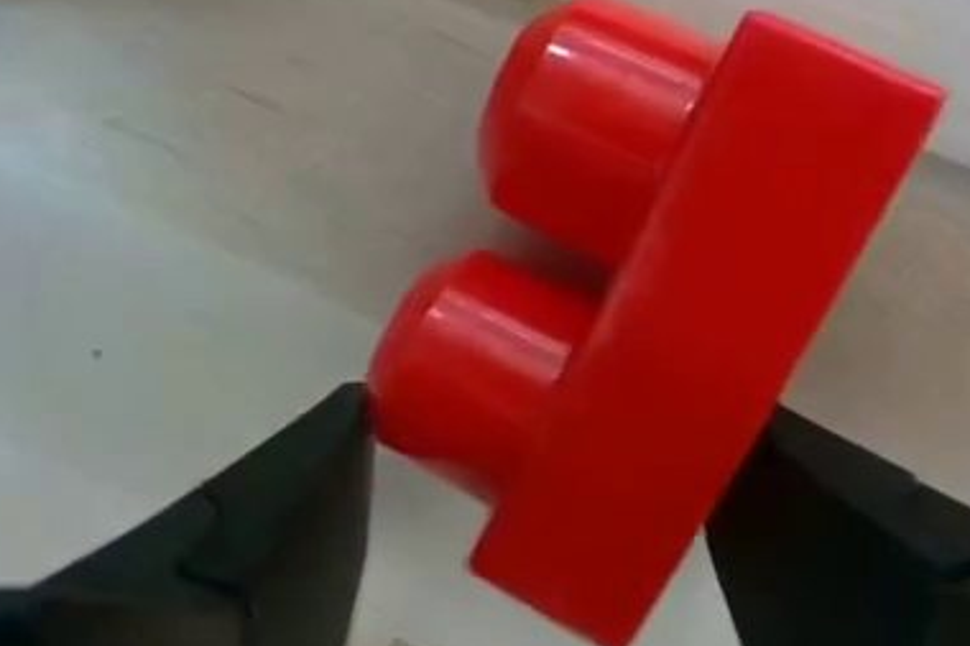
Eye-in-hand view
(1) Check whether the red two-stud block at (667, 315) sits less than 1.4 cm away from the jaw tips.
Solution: no
